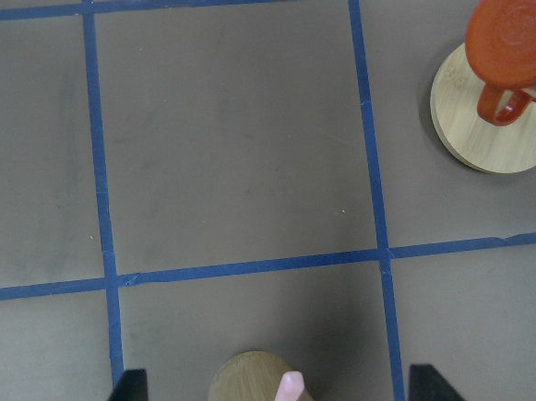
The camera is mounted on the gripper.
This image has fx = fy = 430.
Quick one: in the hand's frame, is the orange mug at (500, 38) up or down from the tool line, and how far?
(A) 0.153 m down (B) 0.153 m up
B
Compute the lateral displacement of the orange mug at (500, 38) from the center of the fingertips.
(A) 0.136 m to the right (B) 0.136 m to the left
A
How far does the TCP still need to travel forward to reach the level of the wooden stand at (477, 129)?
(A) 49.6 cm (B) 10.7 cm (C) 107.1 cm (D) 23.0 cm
D
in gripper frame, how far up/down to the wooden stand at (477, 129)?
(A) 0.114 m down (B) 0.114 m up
B
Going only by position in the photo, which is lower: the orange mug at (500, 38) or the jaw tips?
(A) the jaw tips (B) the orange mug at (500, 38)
A
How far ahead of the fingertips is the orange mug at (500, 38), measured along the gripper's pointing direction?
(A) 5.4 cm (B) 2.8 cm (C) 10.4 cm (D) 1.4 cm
C
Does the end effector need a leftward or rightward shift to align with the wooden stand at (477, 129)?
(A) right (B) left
A
